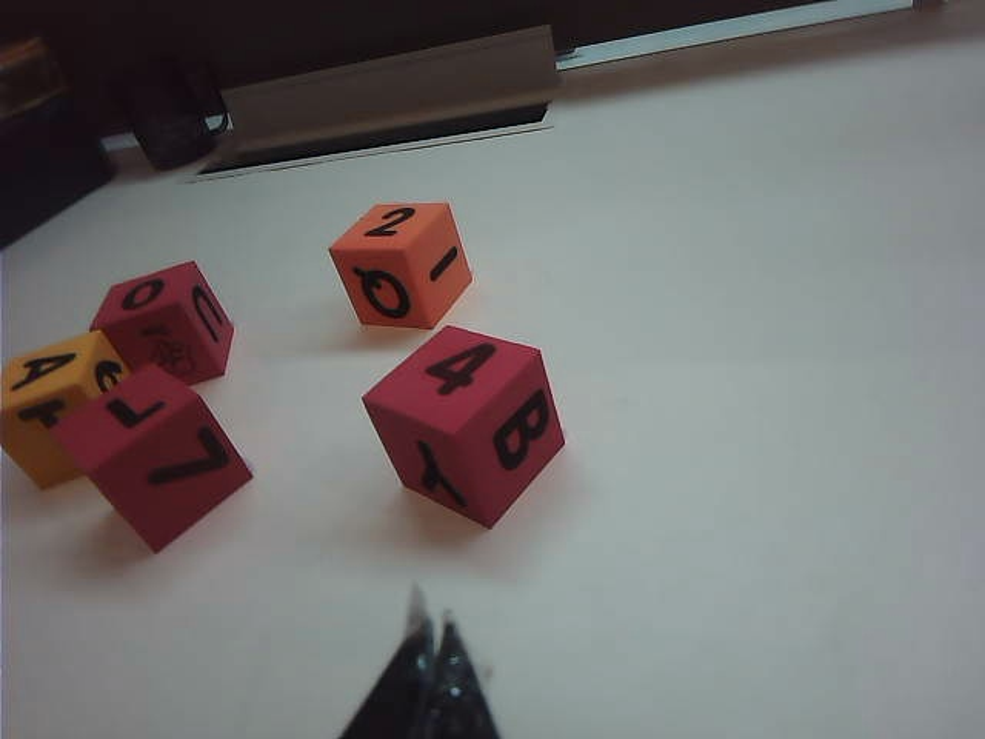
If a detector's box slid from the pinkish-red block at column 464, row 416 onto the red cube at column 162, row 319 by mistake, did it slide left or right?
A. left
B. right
A

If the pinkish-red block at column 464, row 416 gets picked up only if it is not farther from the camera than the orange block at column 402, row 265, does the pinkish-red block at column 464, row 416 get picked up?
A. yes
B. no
A

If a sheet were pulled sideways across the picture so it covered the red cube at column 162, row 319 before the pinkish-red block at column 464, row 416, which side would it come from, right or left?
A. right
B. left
B

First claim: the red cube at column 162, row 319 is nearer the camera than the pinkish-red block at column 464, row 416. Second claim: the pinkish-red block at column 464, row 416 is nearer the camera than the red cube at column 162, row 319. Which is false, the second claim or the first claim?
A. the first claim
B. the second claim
A

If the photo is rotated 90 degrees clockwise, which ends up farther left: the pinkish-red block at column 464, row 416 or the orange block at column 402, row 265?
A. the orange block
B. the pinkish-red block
B

